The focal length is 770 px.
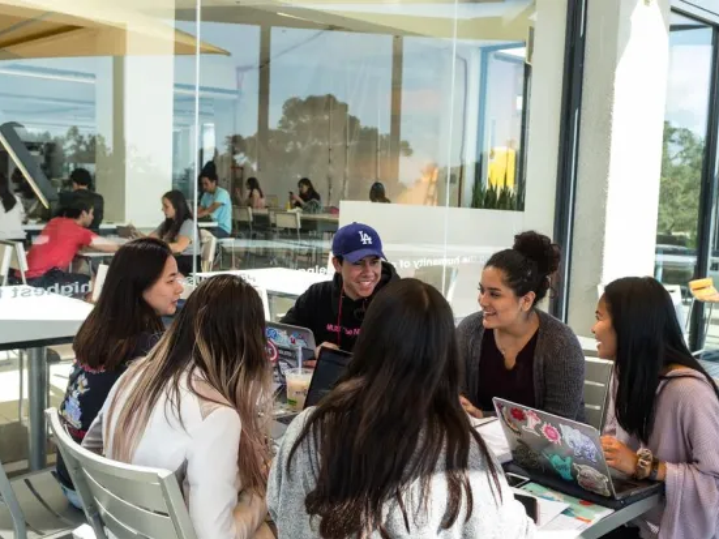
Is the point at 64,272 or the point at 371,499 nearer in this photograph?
the point at 371,499

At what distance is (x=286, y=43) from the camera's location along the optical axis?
5.73 meters

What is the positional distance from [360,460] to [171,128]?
3.94 meters

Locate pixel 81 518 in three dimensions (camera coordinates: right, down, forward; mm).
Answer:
(-819, 735, 2269)

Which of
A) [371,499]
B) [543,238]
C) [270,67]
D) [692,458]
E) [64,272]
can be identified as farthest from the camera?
[270,67]

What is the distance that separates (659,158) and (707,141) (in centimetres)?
68

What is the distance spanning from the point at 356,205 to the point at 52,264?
2541mm

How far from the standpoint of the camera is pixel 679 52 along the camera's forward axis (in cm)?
625

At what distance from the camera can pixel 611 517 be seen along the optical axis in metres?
1.78

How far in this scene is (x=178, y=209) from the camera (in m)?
4.93

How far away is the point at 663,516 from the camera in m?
2.01

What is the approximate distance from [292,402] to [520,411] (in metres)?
0.92

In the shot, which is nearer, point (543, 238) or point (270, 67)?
point (543, 238)

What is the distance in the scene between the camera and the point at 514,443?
2020mm

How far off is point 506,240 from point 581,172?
999 mm

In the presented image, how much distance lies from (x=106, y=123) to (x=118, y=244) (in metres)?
0.73

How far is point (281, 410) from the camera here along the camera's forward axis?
2.55m

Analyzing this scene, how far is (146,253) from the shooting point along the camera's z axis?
8.19ft

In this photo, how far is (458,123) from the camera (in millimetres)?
6524

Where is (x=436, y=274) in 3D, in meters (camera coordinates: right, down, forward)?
(0.64, 0.04, 6.43)

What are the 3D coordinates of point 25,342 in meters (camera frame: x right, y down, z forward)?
(-1.48, 0.32, 3.41)

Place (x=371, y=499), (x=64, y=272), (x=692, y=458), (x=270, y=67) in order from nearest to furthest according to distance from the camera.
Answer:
(x=371, y=499) < (x=692, y=458) < (x=64, y=272) < (x=270, y=67)

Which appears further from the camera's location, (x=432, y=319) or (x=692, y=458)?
(x=692, y=458)
